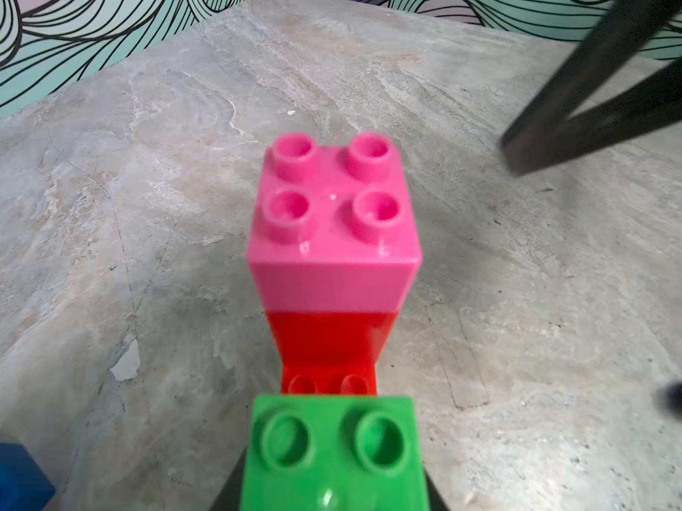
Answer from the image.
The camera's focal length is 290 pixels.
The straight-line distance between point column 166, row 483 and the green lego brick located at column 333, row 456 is 4.7 inches.
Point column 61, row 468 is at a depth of 4.8 inches.
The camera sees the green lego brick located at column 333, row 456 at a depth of 2.0 inches.
